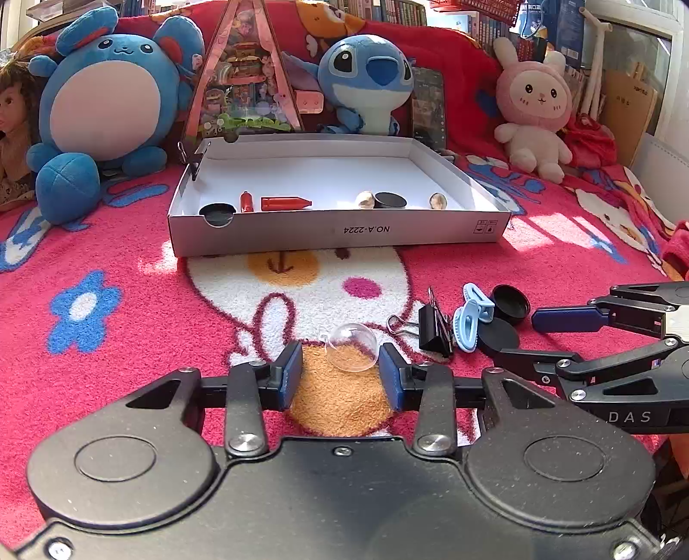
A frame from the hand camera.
Query: What distance separates the spot at [238, 304] from the spot at [218, 144]? I need it in millimeters.
Result: ~280 mm
Query: Which one's nearer, the spot at [204, 476] or the spot at [236, 229]?
Result: the spot at [204, 476]
Query: Estimate how far from the lens the spot at [496, 268] is. I need it in millimeters.
Result: ~267 mm
Query: How far off is the spot at [481, 243] from whoever took this picture? I need it in millimeters.
Result: ~296 mm
Query: How far away does the spot at [218, 144] sit from the point where this was shot? I need it in millimeters.
Result: ~380 mm
Query: Depth reading at the spot at [405, 150]? I need it in millimeters.
Result: ~453 mm
